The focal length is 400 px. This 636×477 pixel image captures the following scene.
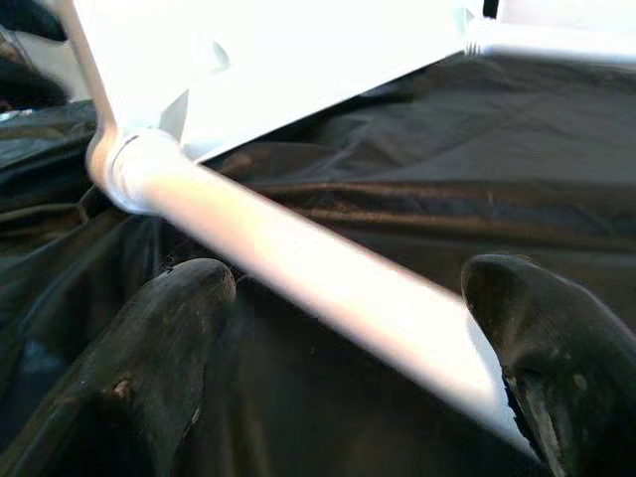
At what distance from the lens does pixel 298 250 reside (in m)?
0.144

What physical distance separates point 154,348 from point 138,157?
0.564 feet

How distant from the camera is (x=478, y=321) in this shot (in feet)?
0.308

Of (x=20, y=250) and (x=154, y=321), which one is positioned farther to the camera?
(x=20, y=250)

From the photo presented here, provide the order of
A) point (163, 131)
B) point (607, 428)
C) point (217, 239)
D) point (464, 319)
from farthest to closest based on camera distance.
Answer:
point (163, 131) → point (217, 239) → point (464, 319) → point (607, 428)

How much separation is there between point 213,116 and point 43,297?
0.470 ft

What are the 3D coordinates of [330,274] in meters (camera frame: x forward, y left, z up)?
(0.136, -0.004, -0.014)

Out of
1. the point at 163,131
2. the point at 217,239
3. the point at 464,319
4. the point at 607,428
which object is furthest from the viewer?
the point at 163,131

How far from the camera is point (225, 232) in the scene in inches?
6.53

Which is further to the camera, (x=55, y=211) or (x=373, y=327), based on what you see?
(x=55, y=211)

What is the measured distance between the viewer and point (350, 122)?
302 mm

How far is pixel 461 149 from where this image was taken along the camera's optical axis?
253 millimetres

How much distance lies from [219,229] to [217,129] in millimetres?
117

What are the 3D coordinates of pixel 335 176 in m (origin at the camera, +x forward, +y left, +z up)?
(0.224, -0.009, 0.032)

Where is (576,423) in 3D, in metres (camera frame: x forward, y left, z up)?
(0.061, -0.039, -0.029)

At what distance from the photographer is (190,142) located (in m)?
0.251

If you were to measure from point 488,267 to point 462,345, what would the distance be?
0.024m

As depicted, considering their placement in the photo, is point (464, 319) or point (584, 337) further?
point (464, 319)

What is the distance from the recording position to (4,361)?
15.9cm

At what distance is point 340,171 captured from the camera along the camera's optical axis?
23.0 centimetres

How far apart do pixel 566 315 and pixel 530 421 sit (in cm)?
2.1

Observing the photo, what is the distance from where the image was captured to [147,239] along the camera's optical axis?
213 millimetres

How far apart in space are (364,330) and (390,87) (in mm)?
296
